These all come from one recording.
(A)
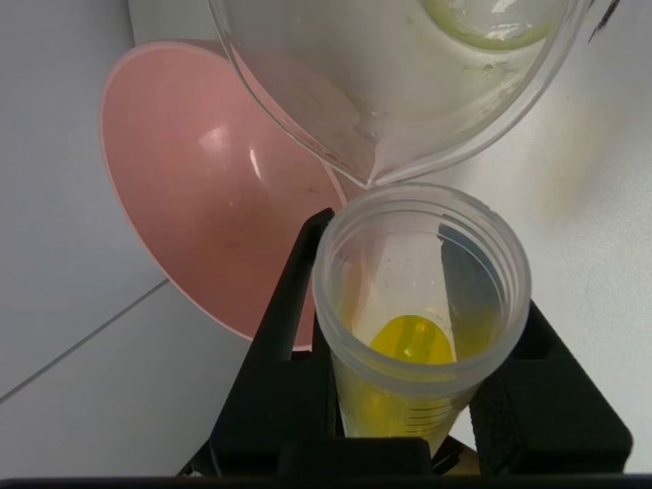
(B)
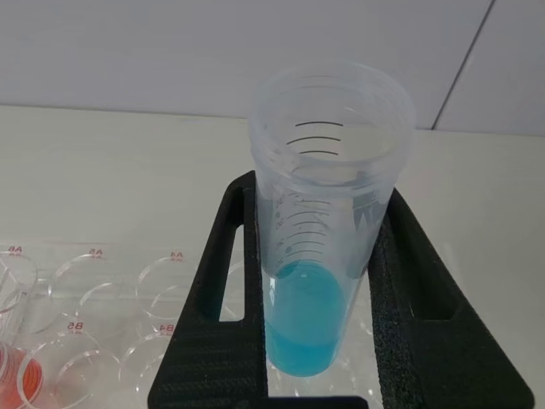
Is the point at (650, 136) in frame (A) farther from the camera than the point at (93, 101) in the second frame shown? no
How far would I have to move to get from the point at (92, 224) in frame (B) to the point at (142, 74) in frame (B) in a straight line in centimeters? 12.9
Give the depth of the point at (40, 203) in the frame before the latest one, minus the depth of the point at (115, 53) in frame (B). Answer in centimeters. -6.3
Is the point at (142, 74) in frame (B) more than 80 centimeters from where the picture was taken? no
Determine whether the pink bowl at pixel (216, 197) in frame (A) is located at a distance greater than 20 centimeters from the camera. yes
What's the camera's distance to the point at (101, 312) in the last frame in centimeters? 26.3
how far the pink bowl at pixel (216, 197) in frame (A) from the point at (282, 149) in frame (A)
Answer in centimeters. 5.1
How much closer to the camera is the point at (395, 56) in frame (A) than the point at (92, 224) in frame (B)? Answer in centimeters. 12.1
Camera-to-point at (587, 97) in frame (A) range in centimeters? 16.0
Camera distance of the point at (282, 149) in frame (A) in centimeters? 24.8
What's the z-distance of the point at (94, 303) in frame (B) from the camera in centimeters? 26.7
